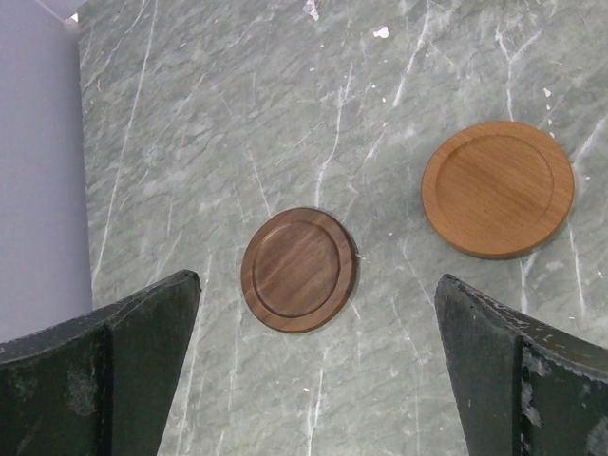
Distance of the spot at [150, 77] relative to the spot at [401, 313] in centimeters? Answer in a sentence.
The distance of the spot at [401, 313] from the spot at [150, 77] is about 34.9 cm.
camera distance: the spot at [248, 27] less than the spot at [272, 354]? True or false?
False.
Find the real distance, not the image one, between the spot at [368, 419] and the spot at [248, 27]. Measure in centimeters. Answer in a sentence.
Measured in 3D, the distance from the spot at [368, 419] to the spot at [248, 27] is 35.2 cm.
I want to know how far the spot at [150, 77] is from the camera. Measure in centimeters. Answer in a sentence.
Along the camera's viewing axis, the spot at [150, 77] is 43.2 cm out.
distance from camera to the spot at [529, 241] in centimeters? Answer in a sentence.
Relative to the camera, the spot at [529, 241] sits at a depth of 23.1 cm.
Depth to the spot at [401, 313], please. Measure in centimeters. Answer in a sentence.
Measured from the camera, the spot at [401, 313] is 26.0 cm away.
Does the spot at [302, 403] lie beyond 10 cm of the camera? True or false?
True.
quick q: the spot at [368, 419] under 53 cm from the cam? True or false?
True.
